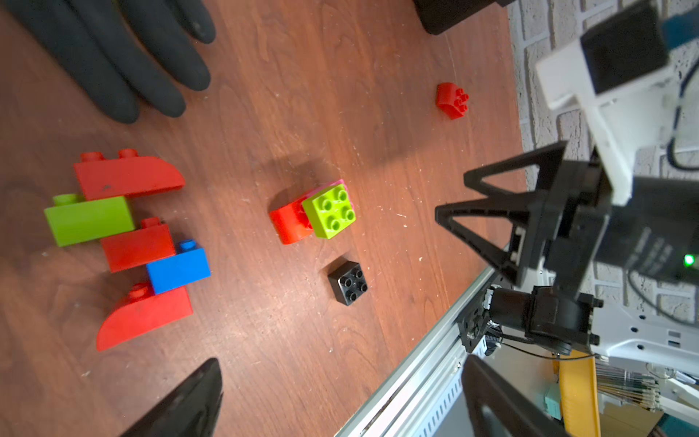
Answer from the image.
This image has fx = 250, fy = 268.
### Suppose the fingers open to 0.061 meters. Is the lime brick at x=328, y=210 too wide to slip between them?
[A] Yes
[B] No
[B] No

### To put the black glove where the lime brick at x=328, y=210 is, should it go right or left in the photo?
[A] right
[B] left
[A] right

### Choose down or up: on screen, which way is the lime brick at x=328, y=210 from the black glove?
[A] down
[B] up
[A] down

